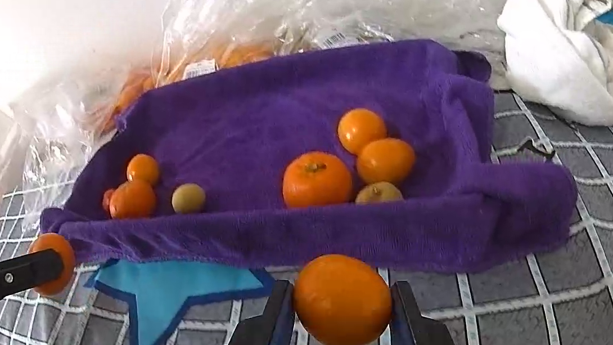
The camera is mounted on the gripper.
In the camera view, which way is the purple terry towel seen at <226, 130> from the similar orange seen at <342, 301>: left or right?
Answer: Left.
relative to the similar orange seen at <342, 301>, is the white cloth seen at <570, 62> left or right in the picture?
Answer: Right.
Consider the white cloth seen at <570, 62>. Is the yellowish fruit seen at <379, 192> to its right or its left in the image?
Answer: Left.
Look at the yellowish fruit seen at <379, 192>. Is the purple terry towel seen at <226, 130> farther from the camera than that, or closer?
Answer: Farther.
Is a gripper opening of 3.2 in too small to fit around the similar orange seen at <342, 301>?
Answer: No.
